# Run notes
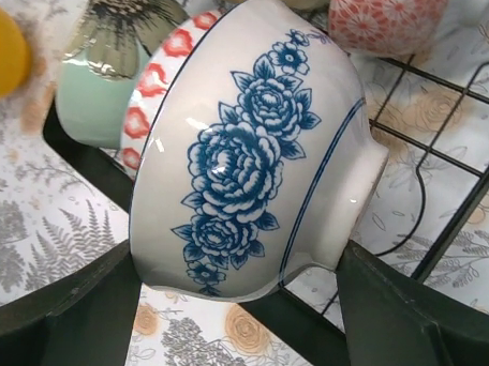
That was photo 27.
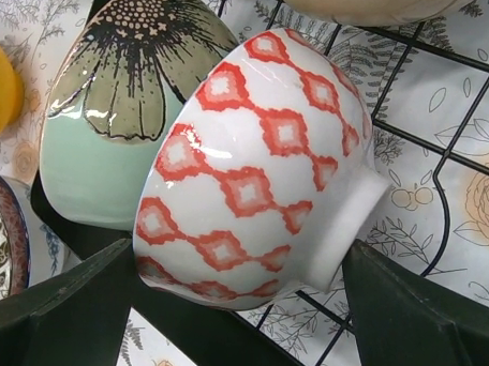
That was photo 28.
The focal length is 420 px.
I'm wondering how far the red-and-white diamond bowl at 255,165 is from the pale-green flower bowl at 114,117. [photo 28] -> The Euclidean distance from the pale-green flower bowl at 114,117 to the red-and-white diamond bowl at 255,165 measures 6.0 cm.
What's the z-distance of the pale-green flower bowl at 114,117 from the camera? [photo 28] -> Judging by eye, the pale-green flower bowl at 114,117 is 14.7 cm from the camera.
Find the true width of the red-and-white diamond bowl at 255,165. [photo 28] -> The red-and-white diamond bowl at 255,165 has a width of 6.7 cm.
